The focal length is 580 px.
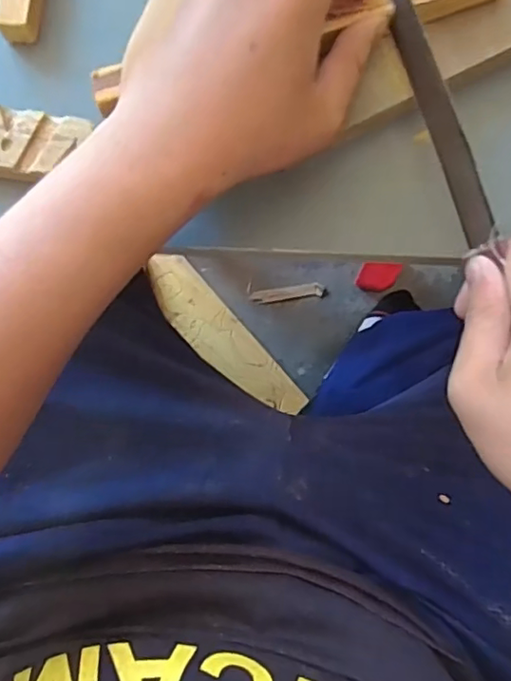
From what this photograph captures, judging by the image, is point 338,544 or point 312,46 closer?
point 312,46

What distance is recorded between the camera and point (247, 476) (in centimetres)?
35.2

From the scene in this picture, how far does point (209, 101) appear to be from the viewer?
232 mm

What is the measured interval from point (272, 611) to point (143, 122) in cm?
23.7

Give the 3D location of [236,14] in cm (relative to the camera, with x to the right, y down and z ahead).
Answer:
(-0.8, -12.3, 23.0)

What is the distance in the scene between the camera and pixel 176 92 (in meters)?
0.23

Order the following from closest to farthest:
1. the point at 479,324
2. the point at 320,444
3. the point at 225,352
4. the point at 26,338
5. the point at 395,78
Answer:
the point at 26,338
the point at 479,324
the point at 395,78
the point at 320,444
the point at 225,352

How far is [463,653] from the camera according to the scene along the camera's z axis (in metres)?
0.34

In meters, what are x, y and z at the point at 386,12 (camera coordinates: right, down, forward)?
(0.059, -0.149, 0.280)

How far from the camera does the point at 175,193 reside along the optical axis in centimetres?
23.6

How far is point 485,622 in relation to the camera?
352 millimetres

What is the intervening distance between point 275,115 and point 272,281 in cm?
54.5

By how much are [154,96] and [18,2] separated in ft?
0.39

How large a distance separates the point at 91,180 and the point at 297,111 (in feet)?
0.29

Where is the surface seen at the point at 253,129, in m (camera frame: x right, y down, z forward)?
(-0.001, -0.084, 0.241)

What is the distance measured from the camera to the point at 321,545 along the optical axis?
1.099 ft

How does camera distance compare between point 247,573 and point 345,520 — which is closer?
point 247,573

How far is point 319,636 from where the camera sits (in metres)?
0.29

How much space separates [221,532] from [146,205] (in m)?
0.19

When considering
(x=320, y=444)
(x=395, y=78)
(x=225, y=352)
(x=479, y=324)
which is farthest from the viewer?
(x=225, y=352)

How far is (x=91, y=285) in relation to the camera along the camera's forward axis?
233 millimetres

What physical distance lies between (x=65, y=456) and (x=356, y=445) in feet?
0.60

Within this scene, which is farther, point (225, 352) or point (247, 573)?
point (225, 352)
